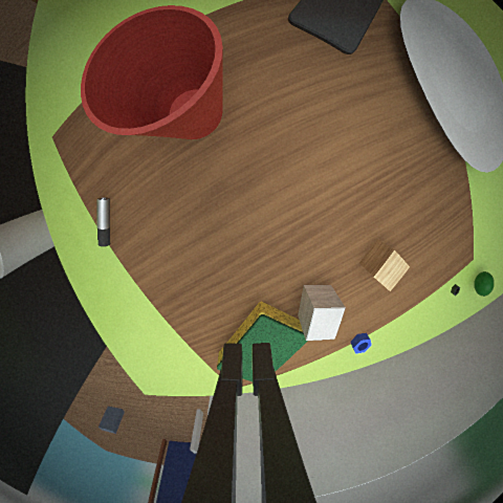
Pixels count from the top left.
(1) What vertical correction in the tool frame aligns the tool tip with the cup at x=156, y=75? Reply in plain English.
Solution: Looks like 16.8 cm up.
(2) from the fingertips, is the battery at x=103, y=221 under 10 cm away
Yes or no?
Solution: No
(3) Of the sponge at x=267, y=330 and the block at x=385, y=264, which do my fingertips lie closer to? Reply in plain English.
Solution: It's the sponge that's closer.
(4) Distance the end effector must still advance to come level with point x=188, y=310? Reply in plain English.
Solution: Point x=188, y=310 is 11.2 cm ahead.
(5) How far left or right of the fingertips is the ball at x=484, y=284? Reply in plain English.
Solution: Around 39.1 cm to the right.
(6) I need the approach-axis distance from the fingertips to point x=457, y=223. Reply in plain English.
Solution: Roughly 11.2 cm.
